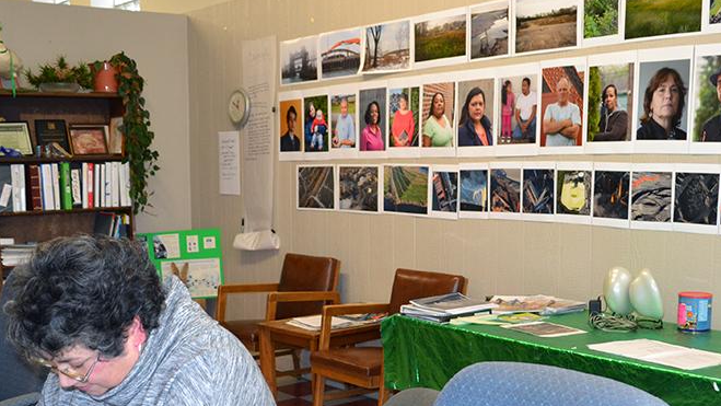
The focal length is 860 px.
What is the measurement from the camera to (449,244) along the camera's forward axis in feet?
15.8

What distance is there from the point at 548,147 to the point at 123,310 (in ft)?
9.71

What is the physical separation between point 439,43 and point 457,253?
1177mm

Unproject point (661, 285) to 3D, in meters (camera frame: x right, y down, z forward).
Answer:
(1.35, 0.37, 3.74)

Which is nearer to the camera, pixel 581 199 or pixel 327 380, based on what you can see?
pixel 581 199

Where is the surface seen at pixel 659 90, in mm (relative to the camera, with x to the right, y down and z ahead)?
(1319, -501, 3713)

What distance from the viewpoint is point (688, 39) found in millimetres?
3609

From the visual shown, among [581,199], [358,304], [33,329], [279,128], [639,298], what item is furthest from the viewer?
[279,128]

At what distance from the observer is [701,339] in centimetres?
323

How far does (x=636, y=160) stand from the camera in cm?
383

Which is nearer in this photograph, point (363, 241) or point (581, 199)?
point (581, 199)

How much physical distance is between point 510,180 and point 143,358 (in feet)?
9.85

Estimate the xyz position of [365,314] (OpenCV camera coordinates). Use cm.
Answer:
(3, 65, 500)

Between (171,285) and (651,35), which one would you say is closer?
(171,285)

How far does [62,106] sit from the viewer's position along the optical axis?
6.73m

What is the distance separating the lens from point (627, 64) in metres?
3.85

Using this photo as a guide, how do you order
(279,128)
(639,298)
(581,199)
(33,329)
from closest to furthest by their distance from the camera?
1. (33,329)
2. (639,298)
3. (581,199)
4. (279,128)

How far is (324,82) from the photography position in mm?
5672

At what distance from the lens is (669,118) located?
12.1 feet

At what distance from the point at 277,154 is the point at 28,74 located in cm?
185

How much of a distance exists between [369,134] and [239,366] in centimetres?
371

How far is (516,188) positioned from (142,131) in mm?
3354

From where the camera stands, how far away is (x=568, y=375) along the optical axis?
1.27m
